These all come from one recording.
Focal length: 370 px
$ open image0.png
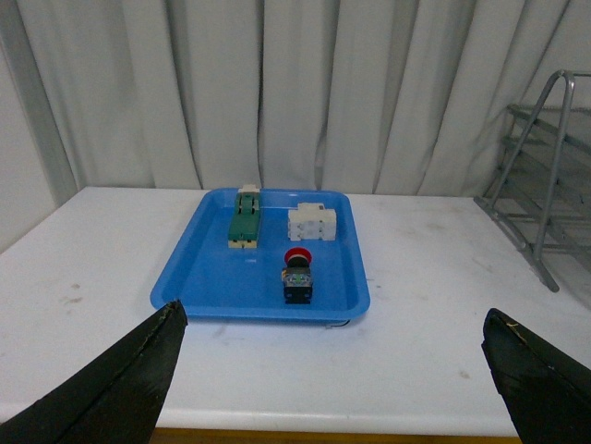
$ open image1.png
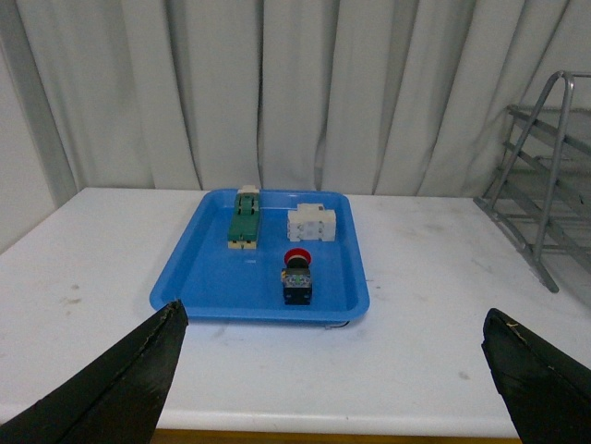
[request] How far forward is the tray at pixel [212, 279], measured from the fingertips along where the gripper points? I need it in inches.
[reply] about 12.9 inches
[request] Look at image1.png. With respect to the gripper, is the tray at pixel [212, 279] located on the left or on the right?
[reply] left
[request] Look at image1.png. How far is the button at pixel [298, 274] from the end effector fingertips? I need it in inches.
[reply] about 14.6 inches
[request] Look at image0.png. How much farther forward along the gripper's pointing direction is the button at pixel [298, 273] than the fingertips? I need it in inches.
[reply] about 11.8 inches
